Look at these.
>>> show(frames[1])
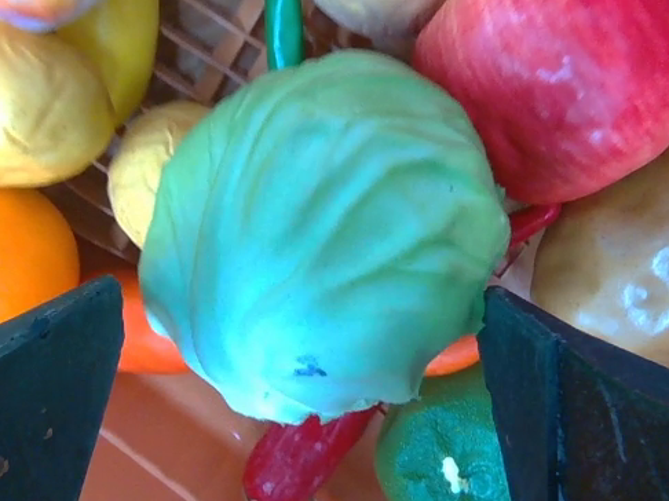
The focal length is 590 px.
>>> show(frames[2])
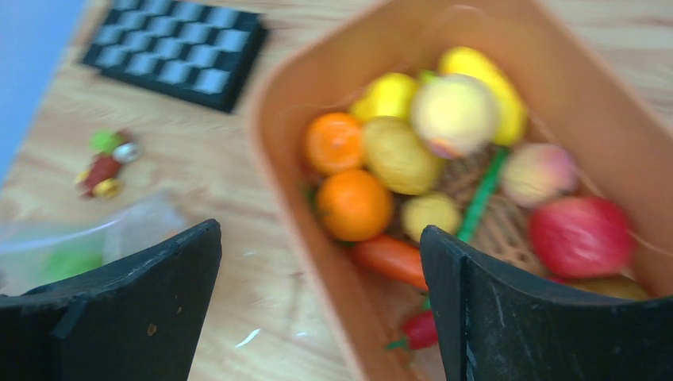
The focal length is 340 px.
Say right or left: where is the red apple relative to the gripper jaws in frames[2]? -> right
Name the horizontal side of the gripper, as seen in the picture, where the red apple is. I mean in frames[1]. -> right
